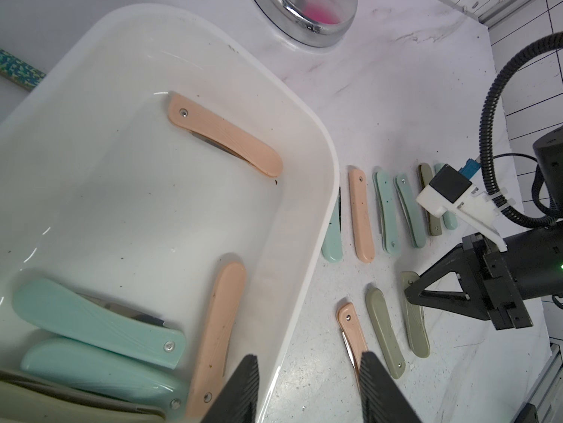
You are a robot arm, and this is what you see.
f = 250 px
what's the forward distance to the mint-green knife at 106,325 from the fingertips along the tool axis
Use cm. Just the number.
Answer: 4.9
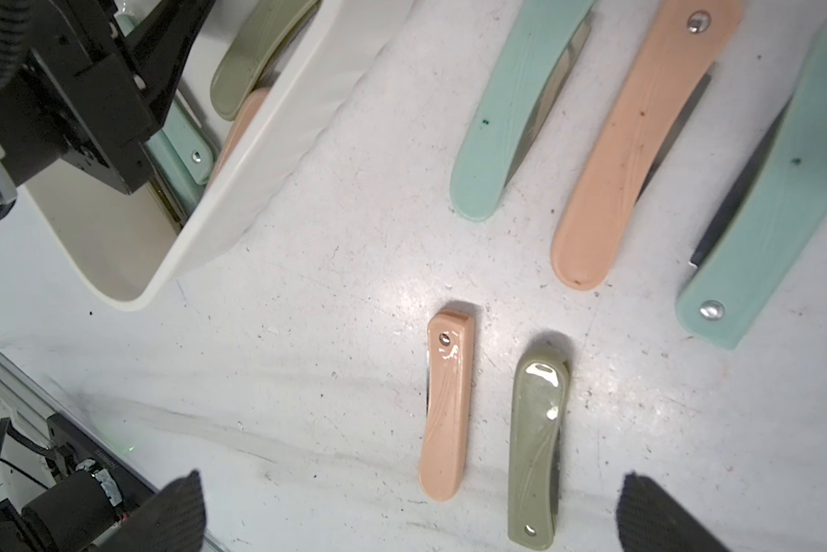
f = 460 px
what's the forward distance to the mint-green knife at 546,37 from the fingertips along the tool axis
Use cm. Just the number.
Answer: 10.5
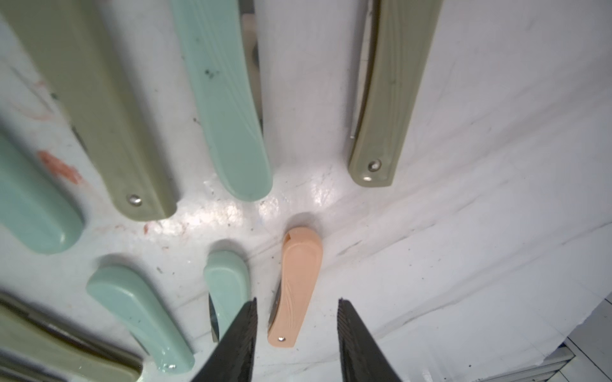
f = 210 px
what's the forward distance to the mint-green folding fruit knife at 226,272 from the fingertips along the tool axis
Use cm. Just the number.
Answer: 1.8
